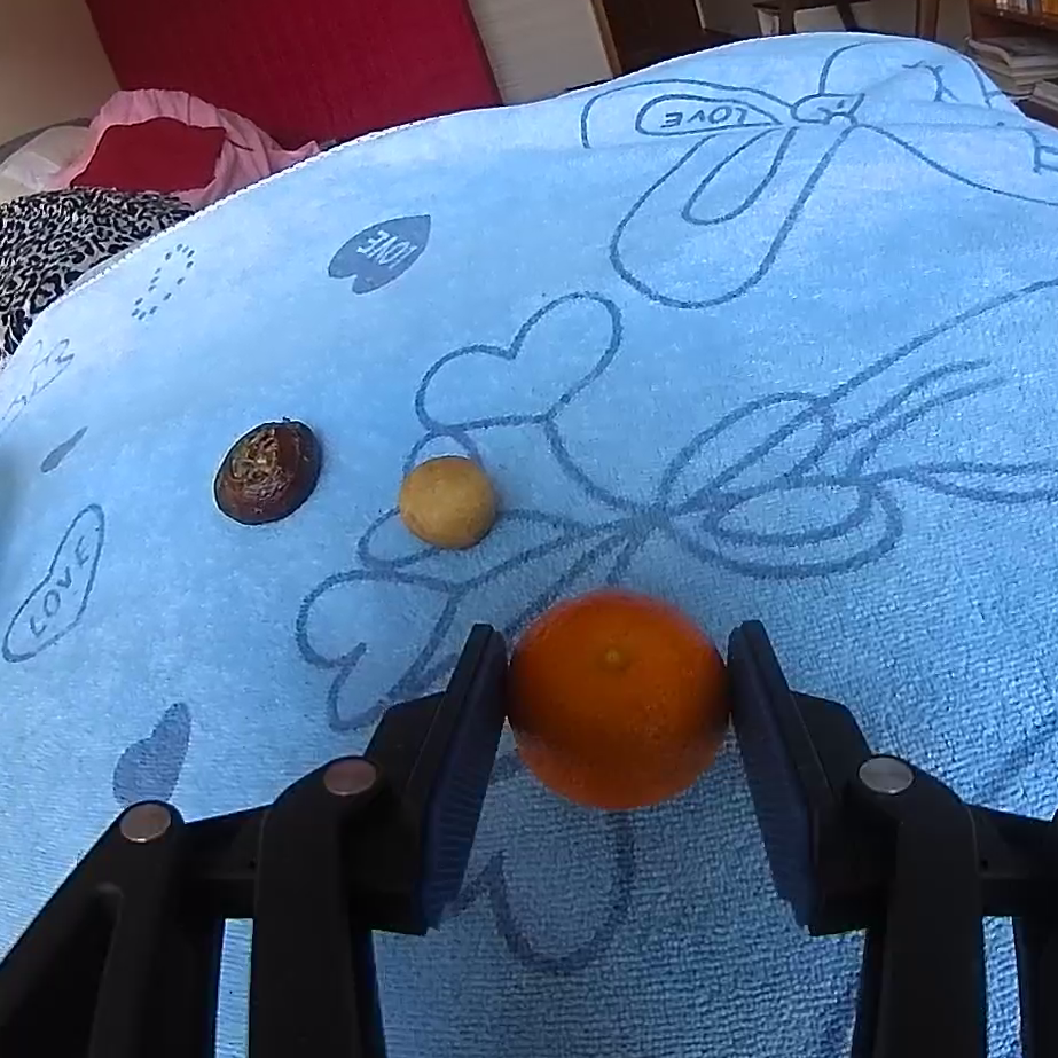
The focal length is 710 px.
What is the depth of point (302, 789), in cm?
7.0
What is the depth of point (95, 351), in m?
0.39
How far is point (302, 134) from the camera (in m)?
2.93
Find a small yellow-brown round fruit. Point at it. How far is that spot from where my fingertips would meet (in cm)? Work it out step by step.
Where the fingertips would meet: pixel (623, 656), depth ~ 12.9 cm
Small yellow-brown round fruit: pixel (448, 499), depth ~ 18.2 cm
Forward = object depth - fingertip depth = 18.2 - 12.9 = 5.3 cm
Right of the fingertips ~ -4.5 cm
Down from the fingertips ~ -2.7 cm
Total distance = sqrt(forward**2 + right**2 + down**2) = sqrt(5.3**2 + (-4.5)**2 + (-2.7)**2) = 7.5 cm
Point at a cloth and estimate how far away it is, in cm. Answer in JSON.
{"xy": [792, 334], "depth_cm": 21.7}
